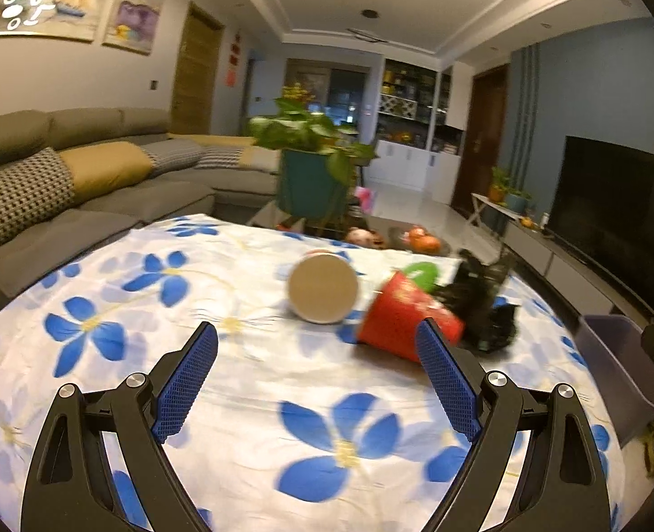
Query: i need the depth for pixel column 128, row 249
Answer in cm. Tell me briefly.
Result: From the viewpoint of this photo, pixel column 128, row 249 is 29.9 centimetres away.
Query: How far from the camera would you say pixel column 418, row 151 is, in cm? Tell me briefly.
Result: The camera sees pixel column 418, row 151 at a depth of 431.8 centimetres.
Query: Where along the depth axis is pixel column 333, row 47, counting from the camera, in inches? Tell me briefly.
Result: The range from the camera to pixel column 333, row 47 is 143.5 inches.
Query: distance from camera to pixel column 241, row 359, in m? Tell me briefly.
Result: From the lens, pixel column 241, row 359 is about 0.212 metres away.
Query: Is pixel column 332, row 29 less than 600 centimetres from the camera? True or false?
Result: true
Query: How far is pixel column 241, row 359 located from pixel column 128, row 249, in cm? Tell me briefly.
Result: Measured in 3D, the distance from pixel column 241, row 359 to pixel column 128, row 249 is 23.6 centimetres.
